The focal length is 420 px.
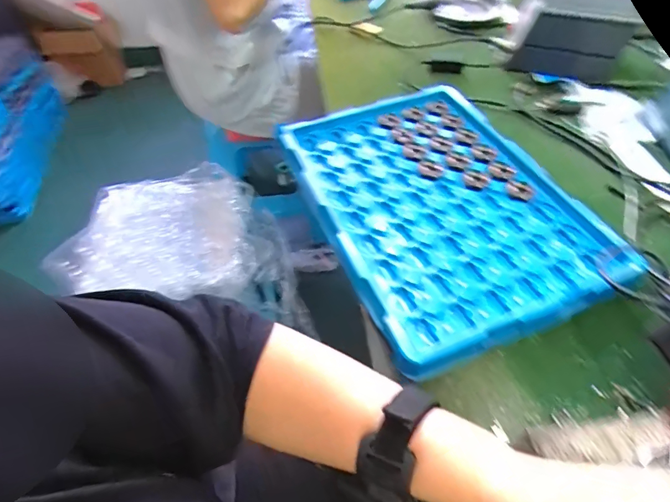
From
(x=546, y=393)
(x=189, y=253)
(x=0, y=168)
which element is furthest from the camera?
(x=0, y=168)

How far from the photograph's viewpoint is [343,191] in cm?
51.7

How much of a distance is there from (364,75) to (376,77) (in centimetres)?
2.8

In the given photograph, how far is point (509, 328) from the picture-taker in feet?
1.241

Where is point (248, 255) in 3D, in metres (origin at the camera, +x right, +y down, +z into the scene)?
(-0.172, 0.008, 0.829)

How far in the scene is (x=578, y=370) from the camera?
14.83 inches

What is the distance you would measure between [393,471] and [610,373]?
0.248 metres

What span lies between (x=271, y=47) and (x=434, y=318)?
905 mm

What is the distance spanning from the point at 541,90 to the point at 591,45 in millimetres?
116

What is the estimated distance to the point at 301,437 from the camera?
0.950 feet

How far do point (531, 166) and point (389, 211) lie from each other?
7.91 inches

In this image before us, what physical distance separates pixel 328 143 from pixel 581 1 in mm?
483

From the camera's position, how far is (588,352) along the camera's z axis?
387 mm

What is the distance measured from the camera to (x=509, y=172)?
522 mm

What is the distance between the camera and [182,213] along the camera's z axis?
0.910 m

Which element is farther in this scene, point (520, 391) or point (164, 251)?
point (164, 251)

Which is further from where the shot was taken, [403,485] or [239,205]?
[239,205]

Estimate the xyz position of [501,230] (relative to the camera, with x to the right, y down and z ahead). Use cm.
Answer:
(18.7, -2.3, 46.9)

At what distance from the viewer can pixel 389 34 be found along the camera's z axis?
769 millimetres

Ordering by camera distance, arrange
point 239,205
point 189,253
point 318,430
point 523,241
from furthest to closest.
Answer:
1. point 239,205
2. point 189,253
3. point 523,241
4. point 318,430

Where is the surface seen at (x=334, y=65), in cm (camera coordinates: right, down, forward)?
(-0.1, -33.1, 74.5)

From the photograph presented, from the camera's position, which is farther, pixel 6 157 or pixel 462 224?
pixel 6 157

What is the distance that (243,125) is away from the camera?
1.091m
